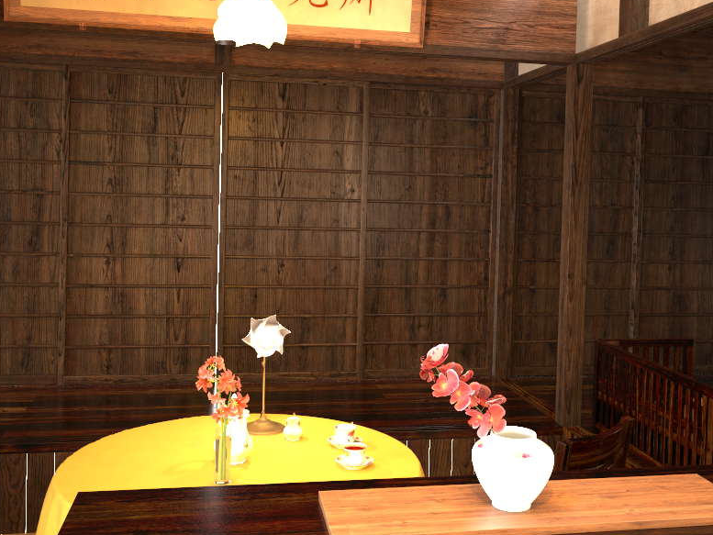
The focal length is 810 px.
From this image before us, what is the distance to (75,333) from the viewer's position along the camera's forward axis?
522cm

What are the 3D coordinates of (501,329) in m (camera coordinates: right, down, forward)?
(1.00, 0.43, 5.63)

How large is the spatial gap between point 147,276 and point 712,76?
419cm

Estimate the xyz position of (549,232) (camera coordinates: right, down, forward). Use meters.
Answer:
(1.36, -0.24, 5.68)

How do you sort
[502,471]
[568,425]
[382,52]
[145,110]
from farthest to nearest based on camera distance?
[145,110] → [568,425] → [382,52] → [502,471]

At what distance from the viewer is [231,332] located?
537cm

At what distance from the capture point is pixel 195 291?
5.31m

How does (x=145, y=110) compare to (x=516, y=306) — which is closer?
(x=145, y=110)

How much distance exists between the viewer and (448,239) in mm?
5586

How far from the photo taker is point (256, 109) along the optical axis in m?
5.24

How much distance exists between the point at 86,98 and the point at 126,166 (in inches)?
18.9

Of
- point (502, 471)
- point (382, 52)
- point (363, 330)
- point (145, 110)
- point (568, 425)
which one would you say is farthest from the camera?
point (363, 330)

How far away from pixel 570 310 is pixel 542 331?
4.34 ft

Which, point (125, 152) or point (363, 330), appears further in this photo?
point (363, 330)

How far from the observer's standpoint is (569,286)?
4.45m

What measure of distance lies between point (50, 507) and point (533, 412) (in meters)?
2.88

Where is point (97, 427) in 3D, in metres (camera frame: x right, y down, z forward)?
(-1.35, 0.83, 4.36)

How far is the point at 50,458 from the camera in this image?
4.11m

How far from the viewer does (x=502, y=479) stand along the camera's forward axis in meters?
1.83

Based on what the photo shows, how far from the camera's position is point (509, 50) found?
4.27 meters

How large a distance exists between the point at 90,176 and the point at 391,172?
1928 mm

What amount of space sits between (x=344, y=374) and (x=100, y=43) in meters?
2.63

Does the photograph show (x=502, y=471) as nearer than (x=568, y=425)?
Yes
